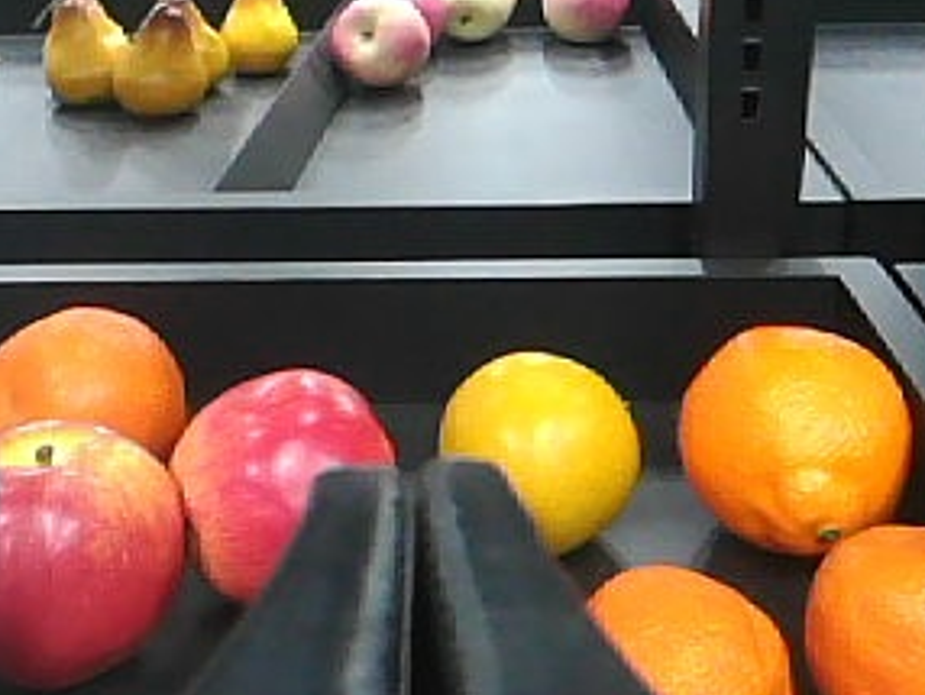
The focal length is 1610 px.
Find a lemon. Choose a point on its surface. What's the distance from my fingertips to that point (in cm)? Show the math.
Where the fingertips would meet: pixel (393, 591), depth ~ 12.0 cm
Lemon: pixel (528, 412), depth ~ 64.5 cm
Forward = object depth - fingertip depth = 64.5 - 12.0 = 52.5 cm
Right of the fingertips ~ 5.5 cm
Down from the fingertips ~ 5.9 cm
Straight-line distance = sqrt(forward**2 + right**2 + down**2) = sqrt(52.5**2 + 5.5**2 + 5.9**2) = 53.1 cm
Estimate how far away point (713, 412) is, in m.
0.662
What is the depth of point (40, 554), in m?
0.558
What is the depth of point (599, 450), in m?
0.645
